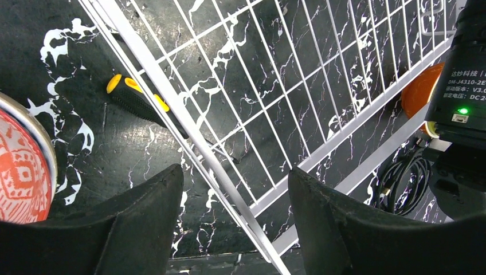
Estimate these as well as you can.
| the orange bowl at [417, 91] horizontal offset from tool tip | right by 26.0 cm |
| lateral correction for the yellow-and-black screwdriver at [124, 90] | left by 8.8 cm |
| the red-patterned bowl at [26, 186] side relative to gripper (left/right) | left |
